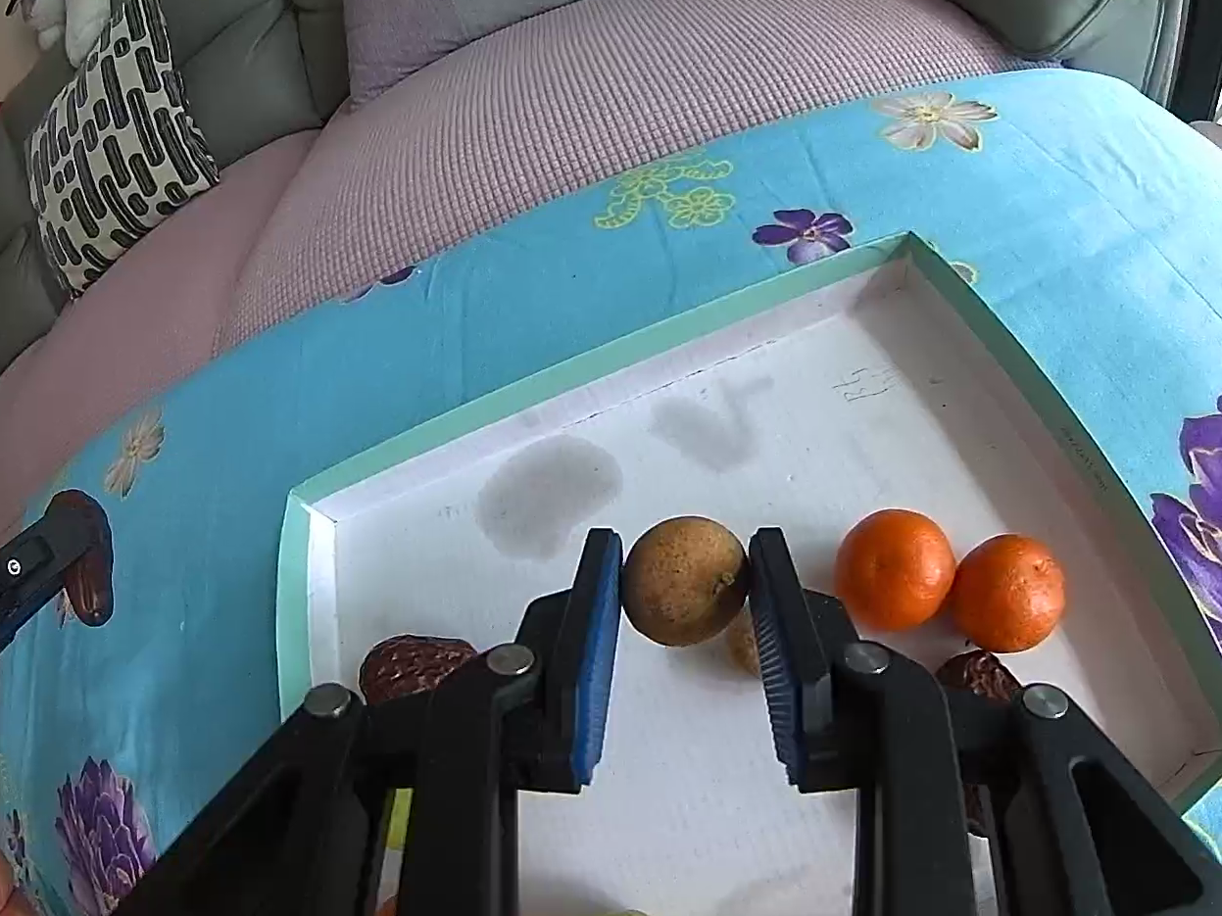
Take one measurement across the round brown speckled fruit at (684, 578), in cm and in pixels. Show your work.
Real size ≈ 2.7 cm
Opposite edges: (684, 515), (684, 647)
Size in the image = 647 - 515 = 132 px
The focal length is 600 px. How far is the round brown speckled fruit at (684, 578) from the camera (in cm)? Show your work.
Depth = focal length · real size / size in the image = 600 · 2.7 / 132 = 12.3 cm
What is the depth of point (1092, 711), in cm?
13.3
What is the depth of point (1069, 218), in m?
0.24
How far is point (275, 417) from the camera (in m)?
0.29
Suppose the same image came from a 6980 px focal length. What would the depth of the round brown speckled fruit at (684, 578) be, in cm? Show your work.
Depth = focal length · real size / size in the image = 6980 · 2.7 / 132 = 142.8 cm
